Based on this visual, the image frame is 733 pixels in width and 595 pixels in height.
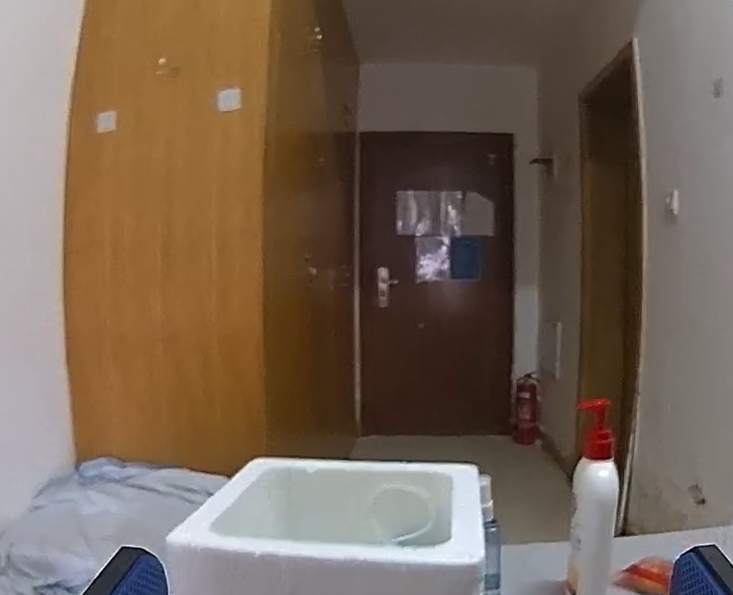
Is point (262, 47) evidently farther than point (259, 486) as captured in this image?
Yes

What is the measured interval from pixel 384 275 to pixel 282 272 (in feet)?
7.456

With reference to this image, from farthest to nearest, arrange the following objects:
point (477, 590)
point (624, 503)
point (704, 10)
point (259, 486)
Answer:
point (624, 503), point (704, 10), point (259, 486), point (477, 590)

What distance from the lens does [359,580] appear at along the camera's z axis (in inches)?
11.53

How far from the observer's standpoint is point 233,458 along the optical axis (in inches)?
61.00

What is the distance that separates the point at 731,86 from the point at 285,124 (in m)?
1.297

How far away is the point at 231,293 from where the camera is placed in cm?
153.6

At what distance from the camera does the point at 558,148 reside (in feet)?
11.155

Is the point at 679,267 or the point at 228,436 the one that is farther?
the point at 679,267

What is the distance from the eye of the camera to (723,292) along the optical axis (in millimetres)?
1513

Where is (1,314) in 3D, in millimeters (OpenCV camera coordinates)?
(-876, 15, 1275)

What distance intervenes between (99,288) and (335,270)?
1623 millimetres

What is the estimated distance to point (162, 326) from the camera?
1.552 metres

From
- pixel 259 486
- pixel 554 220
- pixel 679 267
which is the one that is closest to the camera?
pixel 259 486

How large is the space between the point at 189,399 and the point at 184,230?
0.443m

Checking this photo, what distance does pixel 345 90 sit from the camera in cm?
322.0

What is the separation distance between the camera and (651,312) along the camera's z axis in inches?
81.04

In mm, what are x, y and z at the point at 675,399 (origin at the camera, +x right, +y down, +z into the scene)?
(1027, 323, 1829)

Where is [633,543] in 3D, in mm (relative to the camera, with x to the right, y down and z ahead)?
(313, 284, 625)

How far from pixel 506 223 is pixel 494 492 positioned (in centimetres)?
186.0

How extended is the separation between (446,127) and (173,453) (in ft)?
10.146

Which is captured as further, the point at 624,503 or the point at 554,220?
the point at 554,220

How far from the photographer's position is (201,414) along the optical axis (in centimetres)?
155.2
